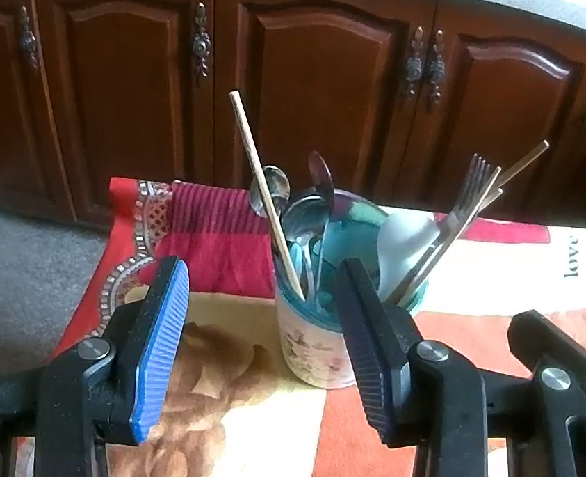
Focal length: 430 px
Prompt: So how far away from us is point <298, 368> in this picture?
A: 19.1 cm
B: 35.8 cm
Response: B

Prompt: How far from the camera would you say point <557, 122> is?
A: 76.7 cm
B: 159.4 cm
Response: A

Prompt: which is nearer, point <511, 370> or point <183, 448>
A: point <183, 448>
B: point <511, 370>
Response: A

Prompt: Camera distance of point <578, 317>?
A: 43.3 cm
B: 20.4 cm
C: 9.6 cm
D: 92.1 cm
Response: A

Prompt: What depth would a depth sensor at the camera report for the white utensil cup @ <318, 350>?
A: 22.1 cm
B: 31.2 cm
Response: B

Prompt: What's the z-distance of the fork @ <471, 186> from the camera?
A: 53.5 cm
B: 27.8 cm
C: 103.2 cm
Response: B

